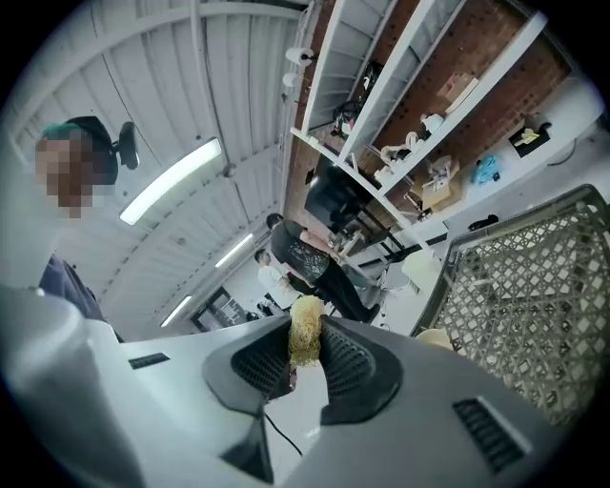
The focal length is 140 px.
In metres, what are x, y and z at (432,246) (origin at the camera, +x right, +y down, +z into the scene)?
(1.497, 0.045, 1.387)

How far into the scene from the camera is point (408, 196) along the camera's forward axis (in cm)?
91.0

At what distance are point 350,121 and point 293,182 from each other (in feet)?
6.438

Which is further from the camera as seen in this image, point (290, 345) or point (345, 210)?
point (345, 210)

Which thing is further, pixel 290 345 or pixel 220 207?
pixel 220 207

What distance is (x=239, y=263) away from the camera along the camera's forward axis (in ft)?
14.415

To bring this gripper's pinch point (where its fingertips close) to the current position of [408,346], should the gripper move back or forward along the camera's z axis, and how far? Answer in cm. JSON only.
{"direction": "back", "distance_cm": 5.4}

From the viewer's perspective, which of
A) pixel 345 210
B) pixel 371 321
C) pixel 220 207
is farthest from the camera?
pixel 220 207

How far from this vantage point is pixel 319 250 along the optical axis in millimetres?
1370

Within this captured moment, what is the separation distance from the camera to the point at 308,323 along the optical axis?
0.315 feet

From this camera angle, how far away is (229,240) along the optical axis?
3.215 meters

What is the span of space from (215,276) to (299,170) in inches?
134.74

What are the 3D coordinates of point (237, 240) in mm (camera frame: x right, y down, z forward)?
(-1614, -46, 3242)

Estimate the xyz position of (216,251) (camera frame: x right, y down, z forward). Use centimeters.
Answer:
(-209.3, 20.2, 308.5)

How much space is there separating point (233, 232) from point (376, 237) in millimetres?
2956

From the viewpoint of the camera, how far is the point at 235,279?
4378 millimetres

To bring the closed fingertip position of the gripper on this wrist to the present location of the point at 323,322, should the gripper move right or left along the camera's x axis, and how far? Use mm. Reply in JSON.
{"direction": "right", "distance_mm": 20}

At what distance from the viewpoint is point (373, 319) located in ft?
4.556

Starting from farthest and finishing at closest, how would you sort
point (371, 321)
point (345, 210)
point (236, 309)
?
point (236, 309)
point (345, 210)
point (371, 321)

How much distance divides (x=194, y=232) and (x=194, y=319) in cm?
366.0

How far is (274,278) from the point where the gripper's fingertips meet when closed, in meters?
1.783

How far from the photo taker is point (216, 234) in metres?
2.692

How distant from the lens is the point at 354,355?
63 millimetres

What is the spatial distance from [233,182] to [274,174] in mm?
951

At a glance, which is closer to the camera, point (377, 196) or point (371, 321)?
point (377, 196)

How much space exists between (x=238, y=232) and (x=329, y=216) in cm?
238.6

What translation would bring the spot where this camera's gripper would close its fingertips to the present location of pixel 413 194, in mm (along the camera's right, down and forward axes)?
(784, -398, 769)
